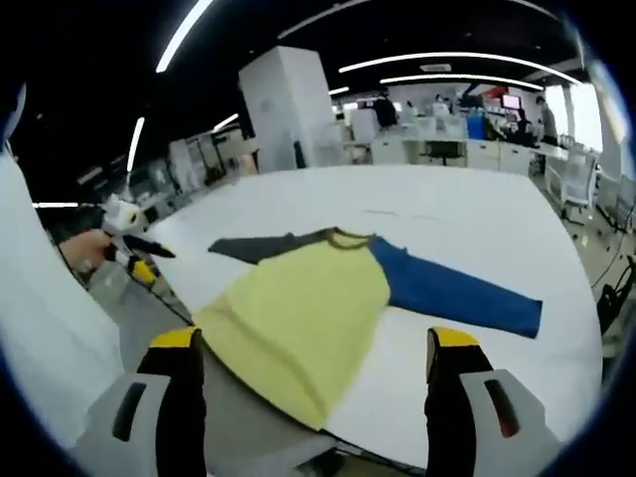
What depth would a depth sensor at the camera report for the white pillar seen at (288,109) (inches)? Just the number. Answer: 104.8
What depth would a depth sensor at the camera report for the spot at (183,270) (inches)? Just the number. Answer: 24.7
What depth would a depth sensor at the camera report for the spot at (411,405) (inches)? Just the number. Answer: 7.1
